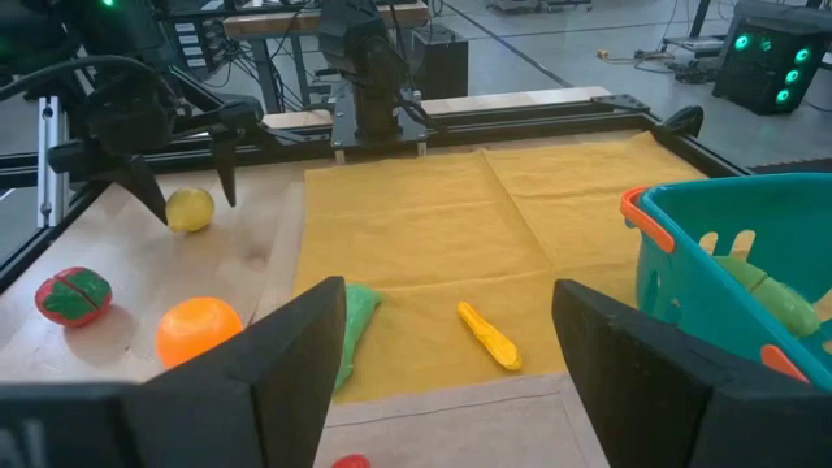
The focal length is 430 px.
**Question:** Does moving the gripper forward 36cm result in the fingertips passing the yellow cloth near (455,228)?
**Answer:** yes

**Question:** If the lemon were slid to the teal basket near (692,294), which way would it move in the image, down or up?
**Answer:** down

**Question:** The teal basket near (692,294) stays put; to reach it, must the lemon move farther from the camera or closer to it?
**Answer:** closer

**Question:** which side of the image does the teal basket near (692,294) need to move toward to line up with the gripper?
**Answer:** left

